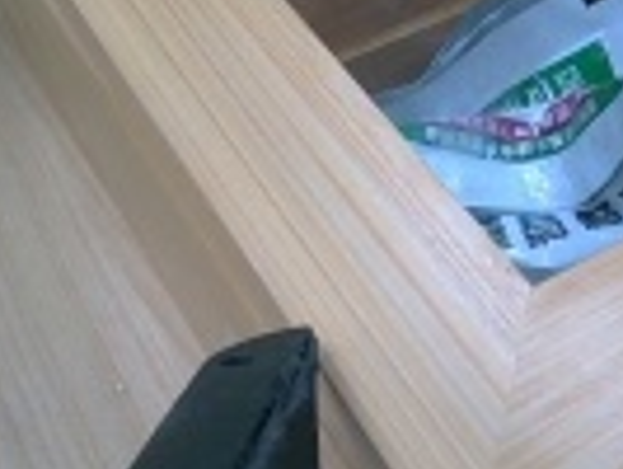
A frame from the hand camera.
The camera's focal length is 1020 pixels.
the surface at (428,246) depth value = 10 centimeters
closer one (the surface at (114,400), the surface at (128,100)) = the surface at (128,100)
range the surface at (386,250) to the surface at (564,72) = 7 centimeters
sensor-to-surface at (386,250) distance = 10 centimeters
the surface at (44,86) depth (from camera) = 27 centimeters
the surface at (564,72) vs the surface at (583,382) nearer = the surface at (583,382)
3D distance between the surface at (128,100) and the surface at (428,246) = 5 centimeters
